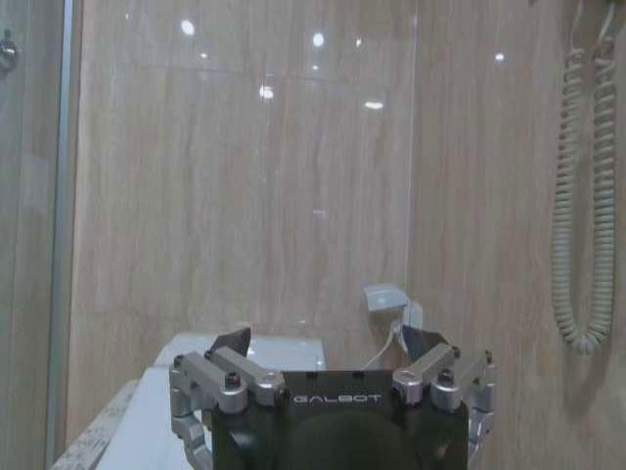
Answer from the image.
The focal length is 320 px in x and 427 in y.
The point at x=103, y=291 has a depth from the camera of 788 millimeters.
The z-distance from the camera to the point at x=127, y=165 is 795 millimeters.
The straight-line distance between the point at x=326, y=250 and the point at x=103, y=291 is 567 millimeters.
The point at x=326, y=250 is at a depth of 843 millimeters.
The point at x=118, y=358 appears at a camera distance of 806 millimeters.
